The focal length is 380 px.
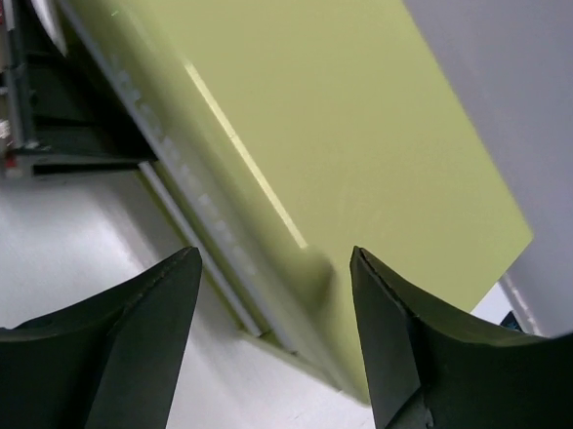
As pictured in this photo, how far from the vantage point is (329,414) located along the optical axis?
1.228 ft

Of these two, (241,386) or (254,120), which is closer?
(254,120)

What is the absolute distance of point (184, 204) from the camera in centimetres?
26.1

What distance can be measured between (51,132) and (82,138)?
16 millimetres

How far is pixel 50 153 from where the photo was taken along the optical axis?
8.43 inches

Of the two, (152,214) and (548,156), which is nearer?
(152,214)

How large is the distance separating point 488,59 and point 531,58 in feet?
0.13

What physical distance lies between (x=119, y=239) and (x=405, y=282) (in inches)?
10.93

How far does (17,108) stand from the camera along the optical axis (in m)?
0.20

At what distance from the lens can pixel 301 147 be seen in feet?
0.55

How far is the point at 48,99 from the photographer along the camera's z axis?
0.724ft

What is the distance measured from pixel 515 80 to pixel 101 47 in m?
0.37

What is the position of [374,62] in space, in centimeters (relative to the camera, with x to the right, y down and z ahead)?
(4.4, -7.6, 19.1)

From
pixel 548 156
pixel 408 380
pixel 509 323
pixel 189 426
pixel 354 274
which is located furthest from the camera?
pixel 509 323

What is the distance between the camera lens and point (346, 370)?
170 millimetres

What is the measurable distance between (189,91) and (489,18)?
339 millimetres

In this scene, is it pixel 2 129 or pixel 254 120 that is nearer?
pixel 254 120

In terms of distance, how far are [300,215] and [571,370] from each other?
127 mm

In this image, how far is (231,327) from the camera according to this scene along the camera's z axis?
1.145ft

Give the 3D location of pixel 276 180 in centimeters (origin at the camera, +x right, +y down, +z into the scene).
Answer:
(-0.4, -1.4, 16.2)

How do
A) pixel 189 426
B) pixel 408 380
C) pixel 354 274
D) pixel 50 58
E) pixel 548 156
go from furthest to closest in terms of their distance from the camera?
pixel 548 156 > pixel 189 426 > pixel 50 58 > pixel 354 274 > pixel 408 380

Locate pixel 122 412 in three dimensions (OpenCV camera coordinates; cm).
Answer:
(-3.6, 4.3, 8.3)

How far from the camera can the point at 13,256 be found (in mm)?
292
